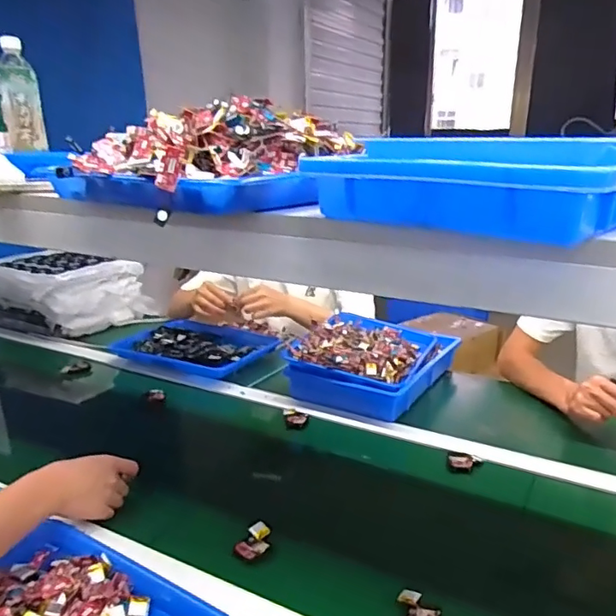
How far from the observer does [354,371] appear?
3.174 feet

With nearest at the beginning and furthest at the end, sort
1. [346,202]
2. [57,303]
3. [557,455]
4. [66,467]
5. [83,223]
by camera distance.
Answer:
1. [346,202]
2. [83,223]
3. [66,467]
4. [557,455]
5. [57,303]

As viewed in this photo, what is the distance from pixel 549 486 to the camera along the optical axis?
1.168 meters

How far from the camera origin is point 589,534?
111.2cm

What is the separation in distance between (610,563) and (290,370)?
0.799m

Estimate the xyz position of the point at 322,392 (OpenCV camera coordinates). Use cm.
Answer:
(2.7, 15.2, 96.9)

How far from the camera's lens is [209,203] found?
0.411m

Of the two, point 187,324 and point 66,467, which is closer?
point 66,467

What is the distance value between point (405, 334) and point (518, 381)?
26.1 centimetres

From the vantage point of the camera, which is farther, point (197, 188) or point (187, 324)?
point (187, 324)

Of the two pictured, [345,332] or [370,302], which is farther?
[370,302]

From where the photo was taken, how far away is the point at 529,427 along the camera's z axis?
3.155 feet

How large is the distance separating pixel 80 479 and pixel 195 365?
17.99 inches

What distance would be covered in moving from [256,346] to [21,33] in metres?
1.043

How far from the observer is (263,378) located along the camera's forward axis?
45.37 inches

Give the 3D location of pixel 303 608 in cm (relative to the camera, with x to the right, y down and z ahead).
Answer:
(-0.5, 32.2, 56.4)

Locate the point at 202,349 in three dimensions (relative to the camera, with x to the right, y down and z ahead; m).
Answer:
(-0.228, 0.094, 1.212)

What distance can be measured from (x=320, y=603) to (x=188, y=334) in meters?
0.843

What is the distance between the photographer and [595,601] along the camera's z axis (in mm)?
1079

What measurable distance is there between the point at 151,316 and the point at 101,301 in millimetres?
179

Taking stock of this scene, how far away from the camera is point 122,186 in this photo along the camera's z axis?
0.464 m

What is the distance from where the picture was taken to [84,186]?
492mm

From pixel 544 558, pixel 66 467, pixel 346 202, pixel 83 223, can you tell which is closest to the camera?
pixel 346 202
